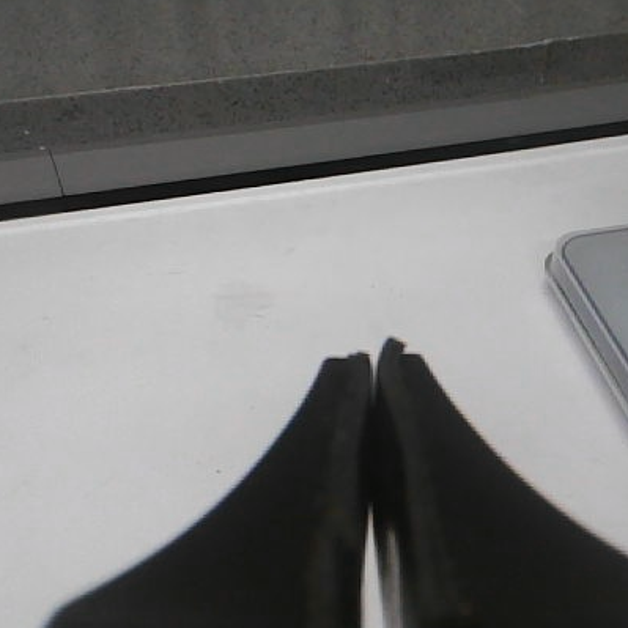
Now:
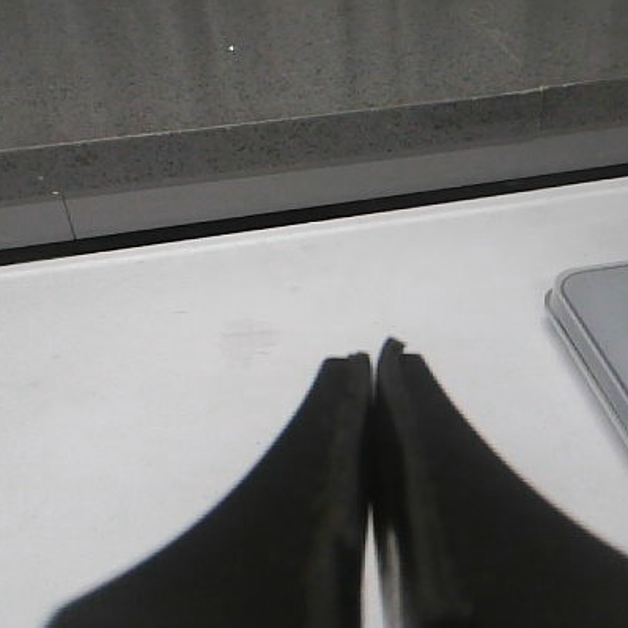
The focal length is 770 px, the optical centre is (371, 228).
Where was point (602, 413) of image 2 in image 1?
[601, 379]
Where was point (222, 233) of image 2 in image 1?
[215, 190]
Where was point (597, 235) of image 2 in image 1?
[599, 195]
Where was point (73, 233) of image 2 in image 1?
[61, 190]
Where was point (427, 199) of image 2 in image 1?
[425, 155]
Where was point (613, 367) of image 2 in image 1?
[614, 334]
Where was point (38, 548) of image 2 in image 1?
[30, 514]
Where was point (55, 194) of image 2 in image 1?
[42, 149]
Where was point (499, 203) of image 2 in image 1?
[500, 161]
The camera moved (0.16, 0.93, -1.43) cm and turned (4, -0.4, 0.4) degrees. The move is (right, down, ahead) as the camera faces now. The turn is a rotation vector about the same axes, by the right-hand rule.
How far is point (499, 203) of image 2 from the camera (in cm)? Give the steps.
Same point in image 1: (500, 161)
Lens distortion: small
Without the rotation = (500, 161) rotated by (-4, 0.4, -0.4) degrees = (505, 214)
Disparity in y = 214 - 203 = 11 px
Pixels from centre = 214 - 228 = -14 px
Depth = (focal length * move down - pixels from centre * move ahead) / disparity = (770 * 0.93 - (-14) * (-1.43)) / 11 = (716.1 - 20.02) / 11 = 696.08 / 11 = 63.3 cm
